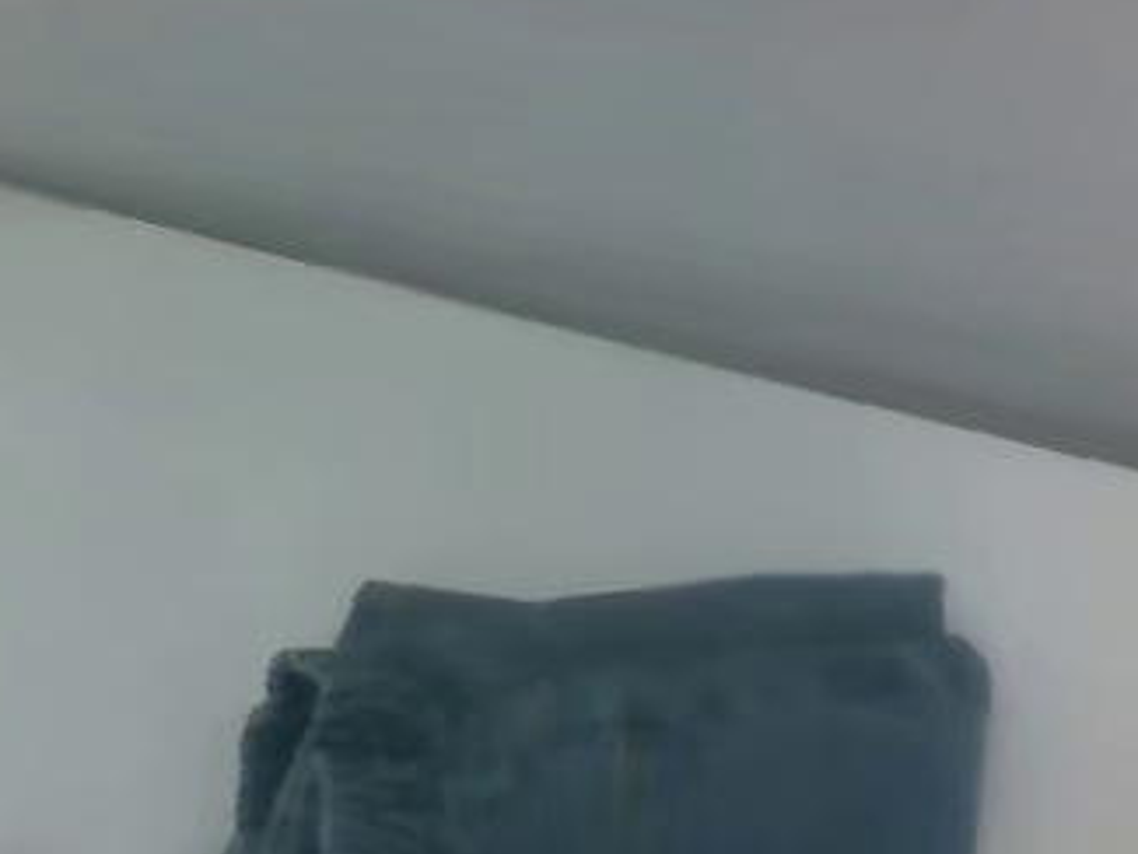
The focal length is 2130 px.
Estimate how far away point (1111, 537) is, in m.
0.785
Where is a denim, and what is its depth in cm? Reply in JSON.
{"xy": [667, 817], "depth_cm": 71.5}
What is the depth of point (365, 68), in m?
0.912
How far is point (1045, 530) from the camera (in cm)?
79.5
